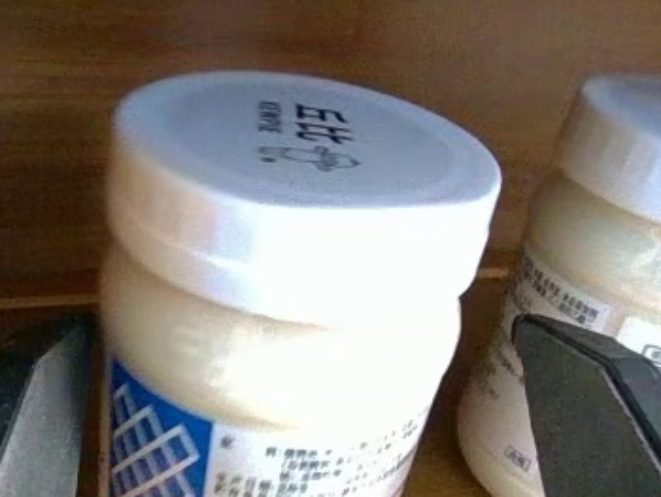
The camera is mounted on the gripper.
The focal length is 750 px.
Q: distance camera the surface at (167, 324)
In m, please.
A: 0.10 metres
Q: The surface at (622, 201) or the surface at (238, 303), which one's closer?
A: the surface at (238, 303)
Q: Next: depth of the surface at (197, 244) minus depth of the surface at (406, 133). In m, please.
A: -0.03 metres
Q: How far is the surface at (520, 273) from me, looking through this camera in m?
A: 0.18 metres
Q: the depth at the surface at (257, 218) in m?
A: 0.09 metres
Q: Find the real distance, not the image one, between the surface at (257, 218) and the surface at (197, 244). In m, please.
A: 0.01 metres
